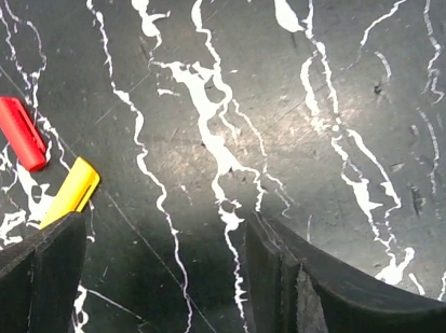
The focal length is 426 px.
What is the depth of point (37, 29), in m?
0.226
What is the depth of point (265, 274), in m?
0.112
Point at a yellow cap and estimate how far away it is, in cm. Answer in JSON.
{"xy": [70, 192], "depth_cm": 21.0}
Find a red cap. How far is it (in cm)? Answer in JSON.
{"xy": [16, 133], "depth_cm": 21.4}
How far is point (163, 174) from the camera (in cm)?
21.6
